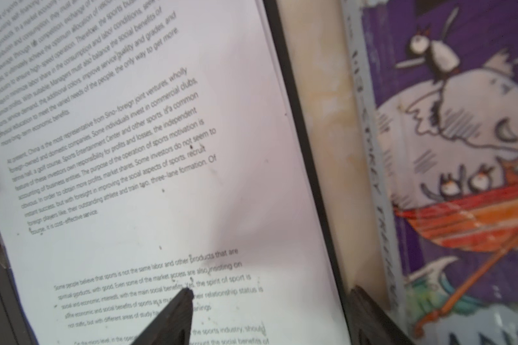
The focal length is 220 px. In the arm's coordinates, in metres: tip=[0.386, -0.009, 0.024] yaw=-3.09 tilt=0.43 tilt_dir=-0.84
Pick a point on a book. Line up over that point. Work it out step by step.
Book: pixel (481, 150)
Where the gripper would land: (272, 286)
Gap right in the image ~ 0.065 m
Gap up in the image ~ 0.061 m
Image right, in the arm's axes = (cos(yaw), sin(yaw)) = (cos(-3.09), sin(-3.09)) = (-0.999, -0.052)
Image up, in the arm's axes = (-sin(yaw), cos(yaw)) = (0.052, -0.999)
Move = gap right * image right + gap up * image up = 0.065 * (-0.999, -0.052) + 0.061 * (0.052, -0.999) = (-0.062, -0.064) m
Target = tip + move = (0.386, -0.009) + (-0.062, -0.064) = (0.324, -0.073) m
Length of the move = sqrt((-0.062)**2 + (-0.064)**2) = 0.089 m
Lined up before moving (within 0.02 m)? 0.089 >= 0.02, so no
